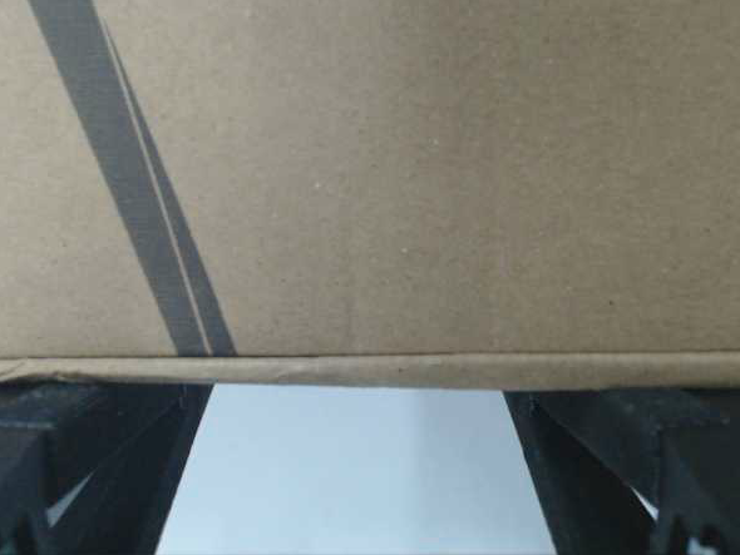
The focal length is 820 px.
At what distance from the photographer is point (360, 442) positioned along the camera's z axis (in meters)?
0.29

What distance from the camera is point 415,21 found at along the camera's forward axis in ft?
0.29

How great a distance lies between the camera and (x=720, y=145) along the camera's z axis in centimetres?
9.4

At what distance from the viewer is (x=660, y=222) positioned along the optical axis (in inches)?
3.87

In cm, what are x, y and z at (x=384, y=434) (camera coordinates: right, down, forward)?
(0.5, 5.6, 28.8)

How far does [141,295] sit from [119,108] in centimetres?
2.5

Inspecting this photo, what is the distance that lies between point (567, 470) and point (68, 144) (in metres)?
0.09

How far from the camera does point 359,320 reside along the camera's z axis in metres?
0.11

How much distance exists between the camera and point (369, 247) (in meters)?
0.10

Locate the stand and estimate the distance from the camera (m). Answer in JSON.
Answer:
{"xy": [345, 479], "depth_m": 0.286}

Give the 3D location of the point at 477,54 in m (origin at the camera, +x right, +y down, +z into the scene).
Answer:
(0.012, -0.024, 0.089)

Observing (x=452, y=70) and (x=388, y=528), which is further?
(x=388, y=528)

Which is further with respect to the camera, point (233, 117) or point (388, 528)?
point (388, 528)

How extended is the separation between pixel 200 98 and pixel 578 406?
66 millimetres

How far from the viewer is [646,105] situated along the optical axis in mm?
91

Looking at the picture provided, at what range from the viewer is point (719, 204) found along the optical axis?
9.7 centimetres

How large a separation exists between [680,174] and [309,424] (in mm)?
207

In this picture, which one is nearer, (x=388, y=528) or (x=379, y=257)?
(x=379, y=257)
